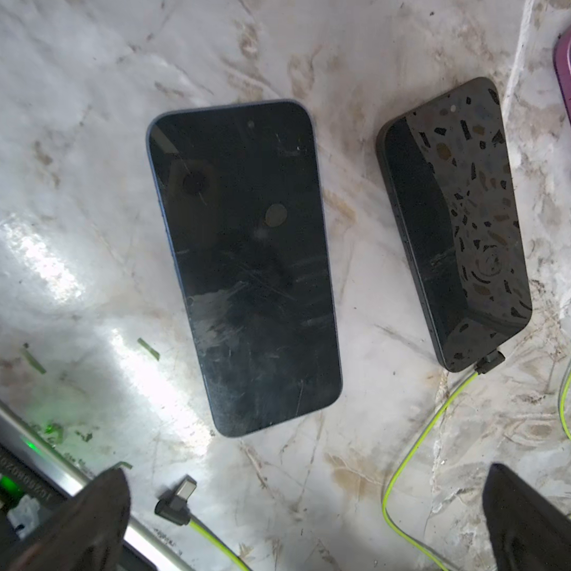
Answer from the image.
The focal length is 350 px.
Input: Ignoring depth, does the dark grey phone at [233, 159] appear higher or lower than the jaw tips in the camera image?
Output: The dark grey phone at [233, 159] is higher in the camera image.
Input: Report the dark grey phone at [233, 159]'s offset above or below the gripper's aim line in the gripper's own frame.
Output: It's 65 mm up.
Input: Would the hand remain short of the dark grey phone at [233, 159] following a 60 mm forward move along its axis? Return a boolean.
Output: True
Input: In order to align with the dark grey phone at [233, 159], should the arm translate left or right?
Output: Should be left.
